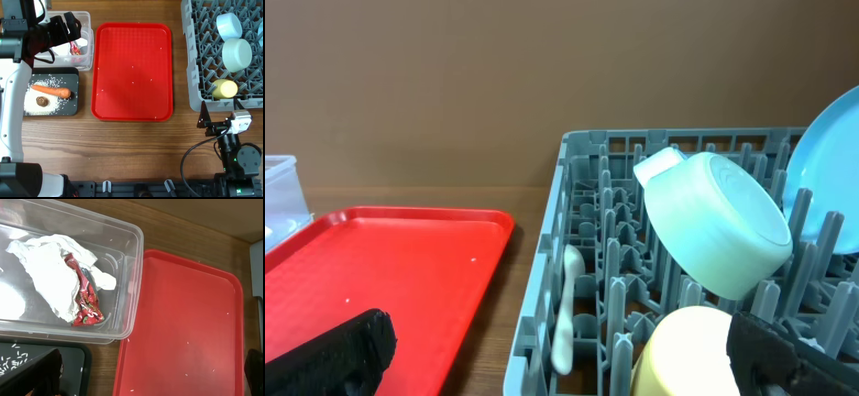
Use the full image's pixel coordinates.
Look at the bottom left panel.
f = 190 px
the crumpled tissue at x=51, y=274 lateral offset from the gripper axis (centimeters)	left 16.4
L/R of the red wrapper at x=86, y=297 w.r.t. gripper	left
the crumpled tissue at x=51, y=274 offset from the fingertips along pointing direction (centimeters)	20.7
